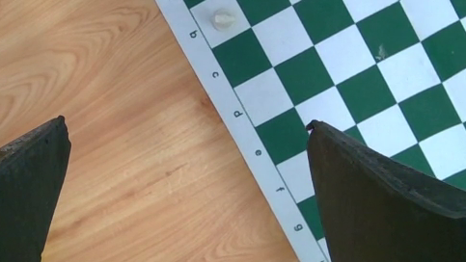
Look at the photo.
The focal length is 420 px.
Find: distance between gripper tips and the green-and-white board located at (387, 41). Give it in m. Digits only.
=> 0.248
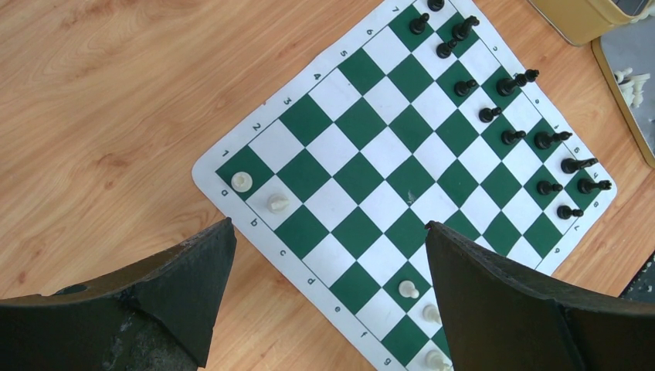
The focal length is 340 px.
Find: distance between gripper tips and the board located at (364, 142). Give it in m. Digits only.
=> 0.188
